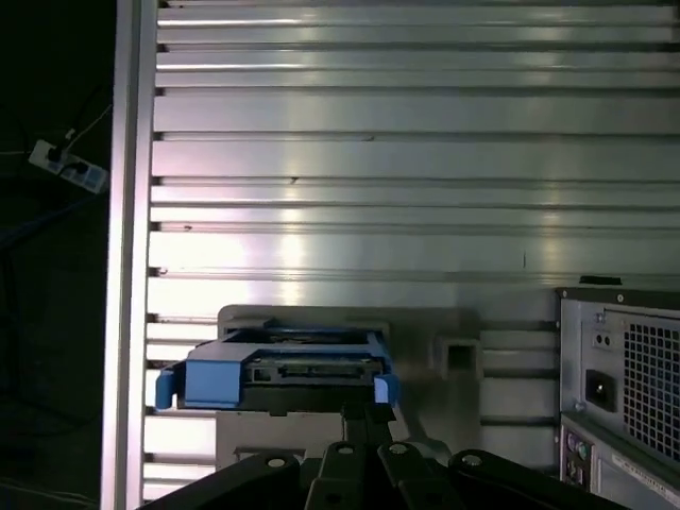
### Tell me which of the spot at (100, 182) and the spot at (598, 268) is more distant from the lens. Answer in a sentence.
It's the spot at (100, 182).

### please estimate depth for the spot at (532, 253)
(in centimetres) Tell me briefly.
35.4 centimeters from the camera.

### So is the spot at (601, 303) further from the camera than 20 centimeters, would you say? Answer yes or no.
Yes.

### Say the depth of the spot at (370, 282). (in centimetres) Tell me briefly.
Approximately 35.9 centimeters.

